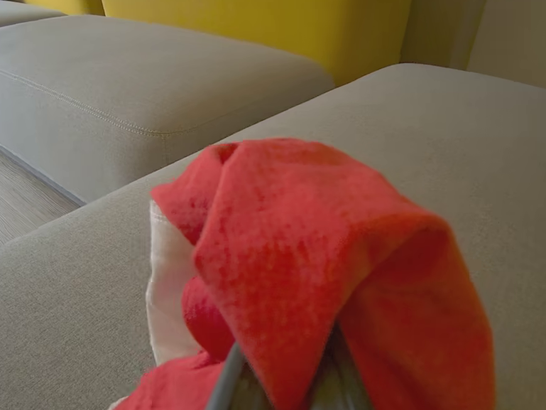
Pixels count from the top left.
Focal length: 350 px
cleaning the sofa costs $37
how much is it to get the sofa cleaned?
$37
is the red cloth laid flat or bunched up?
bunched up
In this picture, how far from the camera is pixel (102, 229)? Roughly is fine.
Estimated at 12 inches.
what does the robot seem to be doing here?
it looks like it's picking up or moving a piece of cloth.
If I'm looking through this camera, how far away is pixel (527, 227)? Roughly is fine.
Around 12 inches.
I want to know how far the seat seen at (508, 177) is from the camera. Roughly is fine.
Its depth is about 14 inches.
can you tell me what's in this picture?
a gripper is holding a bunched-up red cloth with a whitish edge over a grey upholstered seat, with another grey seat and something yellow behind it.
